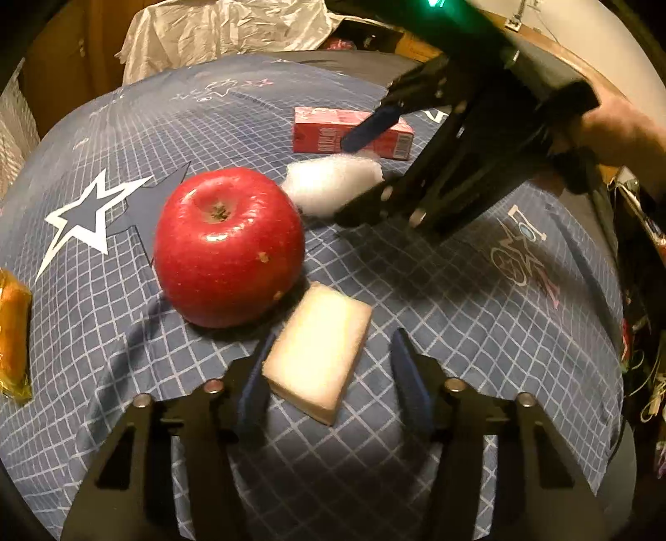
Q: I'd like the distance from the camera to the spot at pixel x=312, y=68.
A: 52.4 cm
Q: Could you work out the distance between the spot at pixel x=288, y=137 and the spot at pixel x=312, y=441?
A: 27.6 cm
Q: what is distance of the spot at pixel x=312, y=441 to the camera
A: 9.3 cm
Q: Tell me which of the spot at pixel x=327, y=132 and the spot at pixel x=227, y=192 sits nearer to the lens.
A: the spot at pixel x=227, y=192
